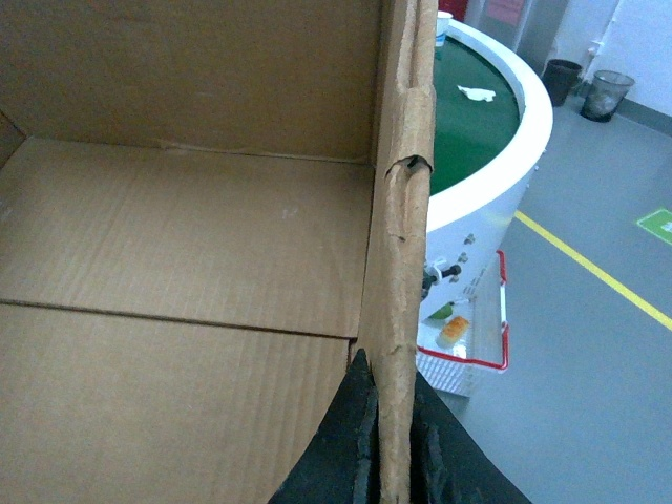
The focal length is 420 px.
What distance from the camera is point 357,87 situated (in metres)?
0.260

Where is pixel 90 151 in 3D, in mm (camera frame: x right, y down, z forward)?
(-192, -83, 318)

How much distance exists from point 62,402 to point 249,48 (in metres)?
0.226

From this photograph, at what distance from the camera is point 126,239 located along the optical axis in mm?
284

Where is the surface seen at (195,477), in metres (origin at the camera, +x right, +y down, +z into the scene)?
(-0.078, 0.114, 0.220)

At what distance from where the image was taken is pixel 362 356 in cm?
9.2

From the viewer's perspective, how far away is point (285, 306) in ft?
0.873

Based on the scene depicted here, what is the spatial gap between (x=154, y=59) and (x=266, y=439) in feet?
0.751

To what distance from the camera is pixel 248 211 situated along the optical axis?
308mm

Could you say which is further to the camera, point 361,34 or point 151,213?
point 151,213

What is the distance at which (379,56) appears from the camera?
0.227 metres

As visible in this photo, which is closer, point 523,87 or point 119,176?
point 119,176

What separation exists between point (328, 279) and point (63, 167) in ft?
0.698

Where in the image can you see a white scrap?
[475,93]

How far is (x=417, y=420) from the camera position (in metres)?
0.068

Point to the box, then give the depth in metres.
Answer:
(190, 264), 0.284 metres

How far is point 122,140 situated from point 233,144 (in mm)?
85

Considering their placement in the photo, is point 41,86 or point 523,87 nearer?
point 41,86

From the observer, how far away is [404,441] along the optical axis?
6.5 centimetres
